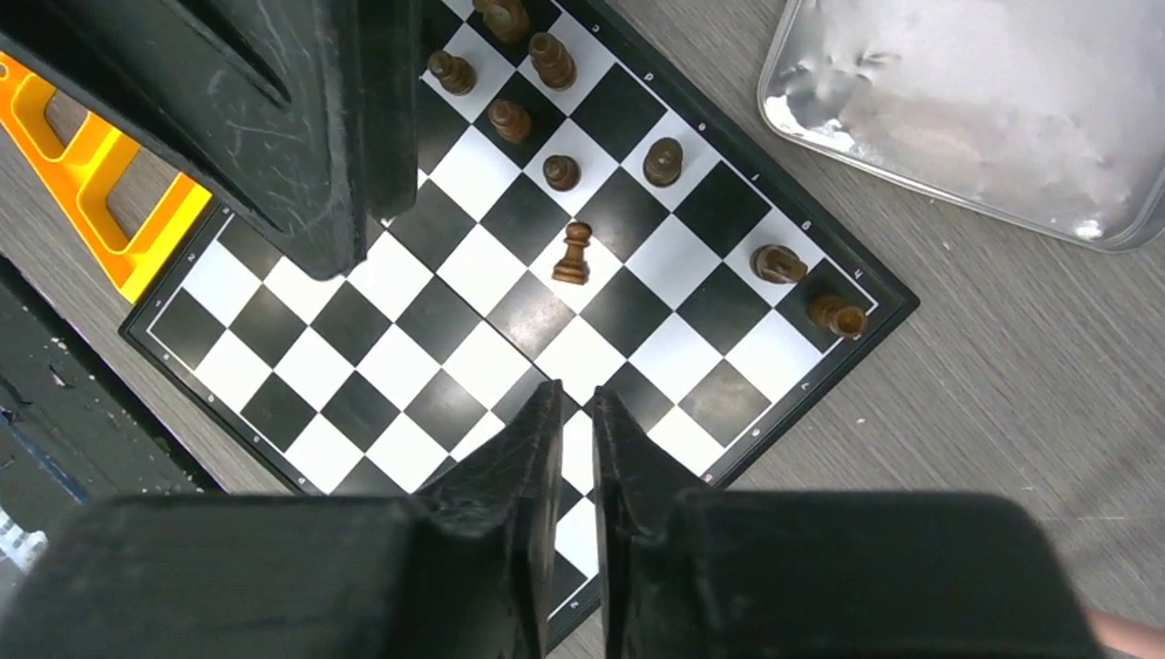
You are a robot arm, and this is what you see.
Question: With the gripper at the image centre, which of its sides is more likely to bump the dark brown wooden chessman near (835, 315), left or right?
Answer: Right.

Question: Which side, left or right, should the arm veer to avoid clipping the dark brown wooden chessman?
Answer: Left.

